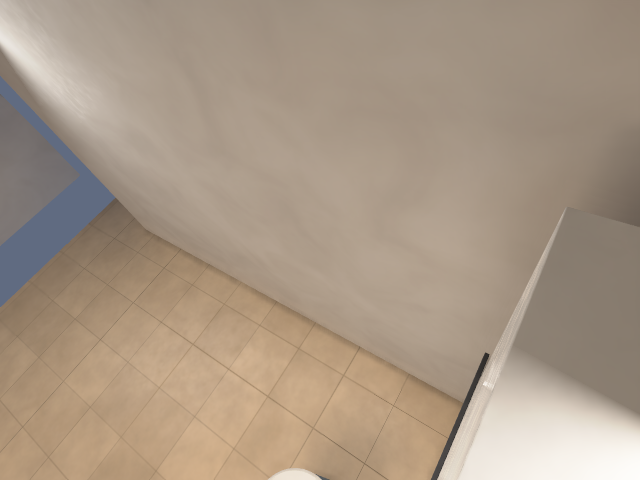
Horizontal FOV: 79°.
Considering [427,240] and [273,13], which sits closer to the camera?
[273,13]

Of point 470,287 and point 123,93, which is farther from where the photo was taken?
point 123,93

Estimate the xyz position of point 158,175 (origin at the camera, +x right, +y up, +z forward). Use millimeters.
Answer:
(-814, 325, 1964)

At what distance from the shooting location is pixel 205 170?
1571 millimetres

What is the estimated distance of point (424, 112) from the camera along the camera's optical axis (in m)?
0.743

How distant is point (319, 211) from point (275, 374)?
4.778 ft

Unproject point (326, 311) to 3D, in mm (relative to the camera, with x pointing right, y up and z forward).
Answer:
(37, -402, 2193)

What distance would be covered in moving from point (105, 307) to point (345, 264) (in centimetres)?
226.3

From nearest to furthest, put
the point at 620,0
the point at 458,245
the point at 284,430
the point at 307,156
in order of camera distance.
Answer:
1. the point at 620,0
2. the point at 458,245
3. the point at 307,156
4. the point at 284,430

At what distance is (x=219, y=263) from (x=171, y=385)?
843mm

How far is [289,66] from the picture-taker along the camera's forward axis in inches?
33.41

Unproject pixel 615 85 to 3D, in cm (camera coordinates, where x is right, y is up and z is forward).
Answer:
(40.2, 21.0, 53.1)

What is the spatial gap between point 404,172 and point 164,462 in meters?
2.230

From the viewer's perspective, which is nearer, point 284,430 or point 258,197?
point 258,197

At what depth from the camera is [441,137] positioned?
30.23 inches

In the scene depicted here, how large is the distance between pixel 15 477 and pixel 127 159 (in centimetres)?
205.1

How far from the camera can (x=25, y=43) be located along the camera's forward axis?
1.583 meters

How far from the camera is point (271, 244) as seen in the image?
1826 mm

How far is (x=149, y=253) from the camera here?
3.161m

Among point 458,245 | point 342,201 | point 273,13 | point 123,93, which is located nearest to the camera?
point 273,13

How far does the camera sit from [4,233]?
3.563m

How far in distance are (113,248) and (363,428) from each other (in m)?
2.472

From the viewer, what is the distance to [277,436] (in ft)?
7.188
